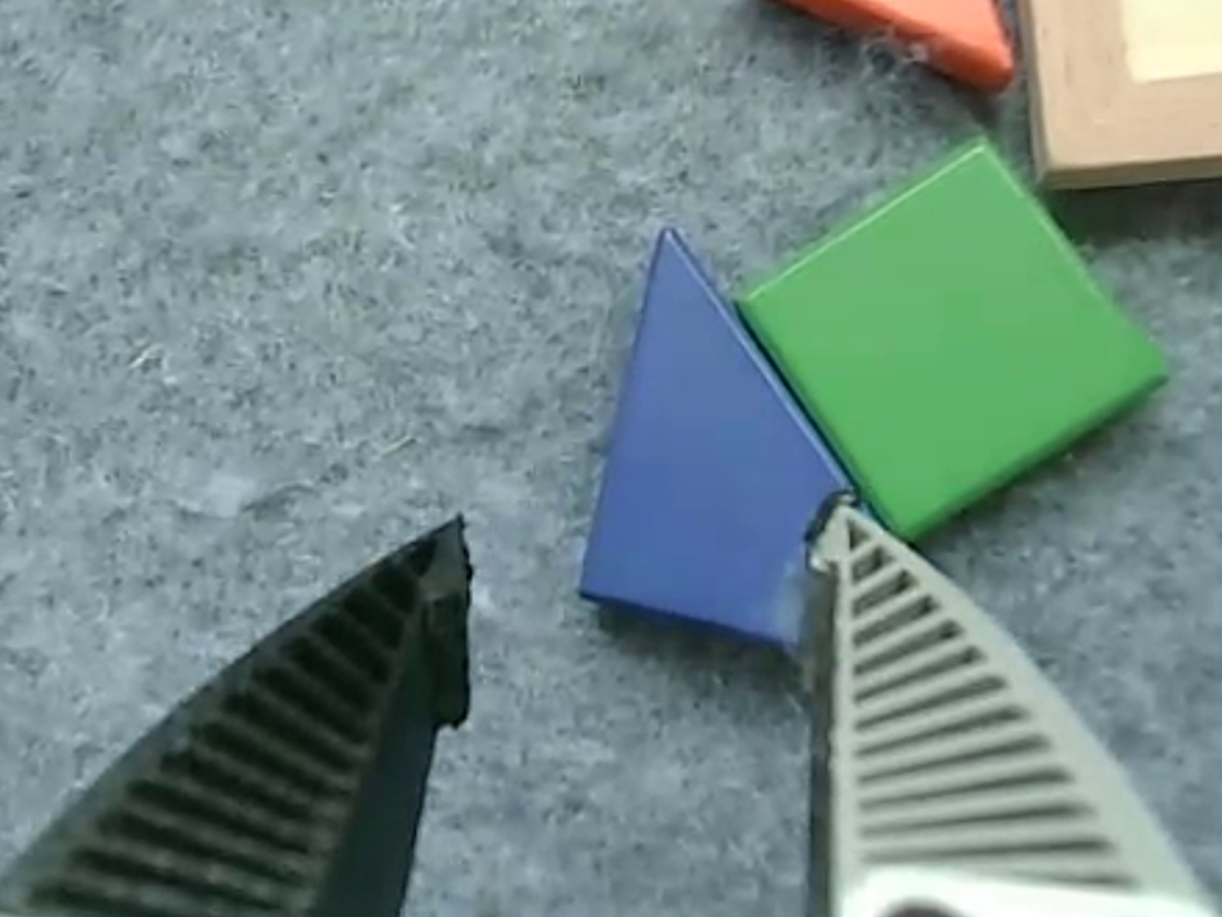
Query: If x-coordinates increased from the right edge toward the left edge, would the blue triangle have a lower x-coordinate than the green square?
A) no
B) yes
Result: A
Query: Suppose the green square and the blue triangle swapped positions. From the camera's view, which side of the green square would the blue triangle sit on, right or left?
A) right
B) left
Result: A
